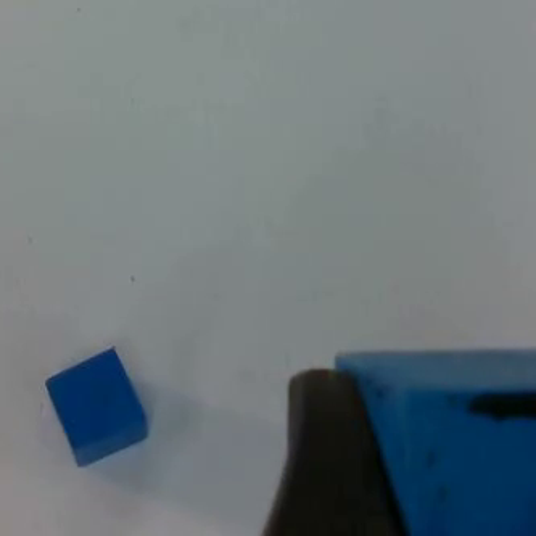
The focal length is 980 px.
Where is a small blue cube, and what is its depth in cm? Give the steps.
Location: (97, 404)
Edges: (77, 364), (118, 452)
Size in pixels = √((118 - 77)² + (452 - 364)²) = 97 px
Real size ≈ 3.7 cm
Distance from the camera = focal length · real size / size in pixels = 980 · 3.7 / 97 = 37.4 cm
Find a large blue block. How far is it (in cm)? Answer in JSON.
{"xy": [531, 438], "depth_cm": 8.3}
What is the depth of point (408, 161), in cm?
44.8
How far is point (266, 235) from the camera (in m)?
0.429
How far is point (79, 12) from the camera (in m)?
0.491
